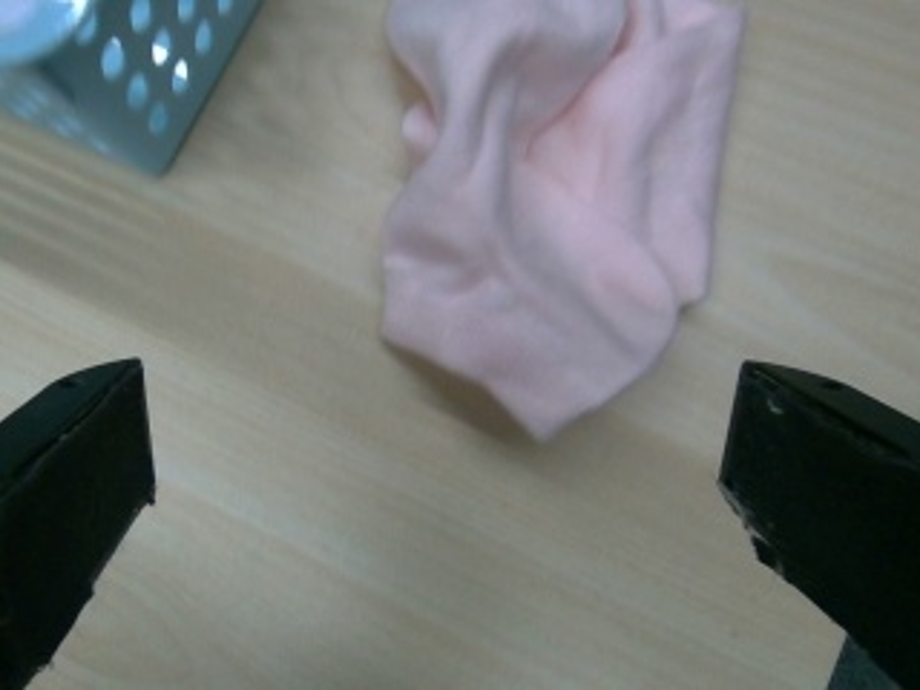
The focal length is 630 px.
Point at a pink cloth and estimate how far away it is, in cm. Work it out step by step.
Pixel: (550, 222)
Endpoints: (388, 215), (710, 221)
Apparent span = √((710 - 388)² + (221 - 215)²) = 322 px
Physical span ≈ 10.2 cm
Depth = focal length × physical span / apparent span = 630 × 10.2 / 322 = 20.0 cm
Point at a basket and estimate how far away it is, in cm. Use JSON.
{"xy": [102, 70], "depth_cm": 15.7}
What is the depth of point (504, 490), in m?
0.19
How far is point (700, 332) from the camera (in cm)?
19.1
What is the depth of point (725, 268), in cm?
19.4
